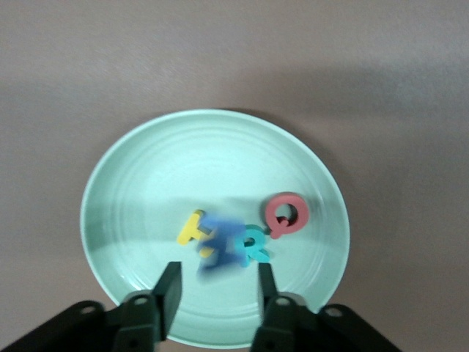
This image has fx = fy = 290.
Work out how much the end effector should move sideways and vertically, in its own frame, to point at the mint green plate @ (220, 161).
Go 2 millimeters left and 71 millimeters up.
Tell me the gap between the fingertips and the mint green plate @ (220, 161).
My estimate: 90 millimeters.
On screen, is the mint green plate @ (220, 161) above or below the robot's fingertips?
In the picture, the mint green plate @ (220, 161) is above the robot's fingertips.
